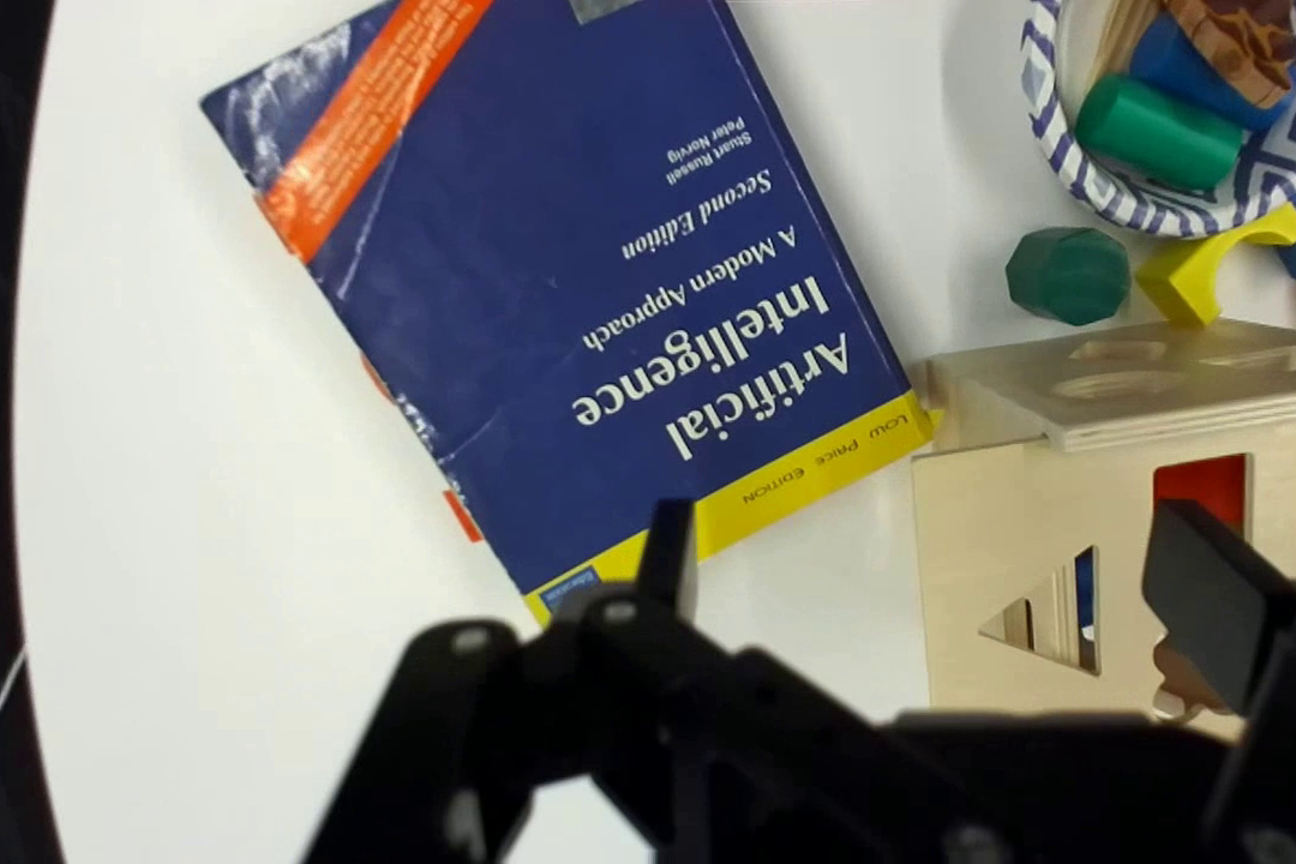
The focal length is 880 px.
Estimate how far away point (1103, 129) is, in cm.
36.6
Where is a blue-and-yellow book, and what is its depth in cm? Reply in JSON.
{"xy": [517, 157], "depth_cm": 32.9}
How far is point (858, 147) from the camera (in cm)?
38.7
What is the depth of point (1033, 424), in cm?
29.2
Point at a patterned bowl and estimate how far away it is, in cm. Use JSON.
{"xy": [1135, 208], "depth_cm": 36.5}
